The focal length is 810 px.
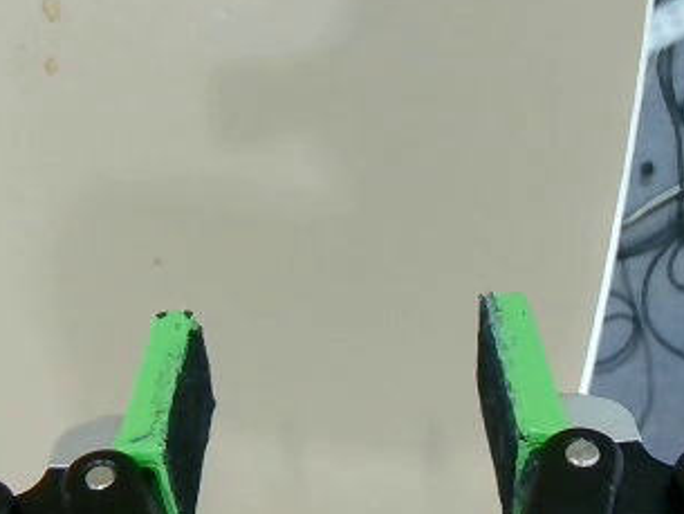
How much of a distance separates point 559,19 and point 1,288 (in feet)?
0.821

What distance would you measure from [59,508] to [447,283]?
242mm

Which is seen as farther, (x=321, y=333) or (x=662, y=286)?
(x=662, y=286)

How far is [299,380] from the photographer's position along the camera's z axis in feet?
1.150

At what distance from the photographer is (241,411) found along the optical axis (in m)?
0.358

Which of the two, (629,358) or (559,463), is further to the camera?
(629,358)

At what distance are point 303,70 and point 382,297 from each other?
9.9 centimetres

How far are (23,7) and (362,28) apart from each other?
0.411ft

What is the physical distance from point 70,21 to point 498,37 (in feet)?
0.514

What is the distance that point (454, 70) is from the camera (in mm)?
289

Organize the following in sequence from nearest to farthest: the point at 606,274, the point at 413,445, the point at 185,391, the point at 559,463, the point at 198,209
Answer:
1. the point at 559,463
2. the point at 185,391
3. the point at 198,209
4. the point at 606,274
5. the point at 413,445

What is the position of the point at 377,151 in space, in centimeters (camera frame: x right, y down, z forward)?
(1.4, -3.9, 30.3)

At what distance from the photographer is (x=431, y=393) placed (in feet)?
1.170

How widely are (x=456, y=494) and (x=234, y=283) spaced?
15.8 cm

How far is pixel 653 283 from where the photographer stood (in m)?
1.353

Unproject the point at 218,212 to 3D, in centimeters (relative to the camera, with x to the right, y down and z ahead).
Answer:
(-4.8, -1.7, 31.2)

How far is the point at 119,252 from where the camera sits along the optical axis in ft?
1.046

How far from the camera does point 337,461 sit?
14.67 inches

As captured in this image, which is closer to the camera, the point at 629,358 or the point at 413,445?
the point at 413,445

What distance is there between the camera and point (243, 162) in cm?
30.3

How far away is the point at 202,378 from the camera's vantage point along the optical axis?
0.142 m

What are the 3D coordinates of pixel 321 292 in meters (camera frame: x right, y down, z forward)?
(-0.008, 0.015, 0.330)

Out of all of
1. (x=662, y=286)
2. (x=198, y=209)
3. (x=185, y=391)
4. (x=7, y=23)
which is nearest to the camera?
(x=185, y=391)
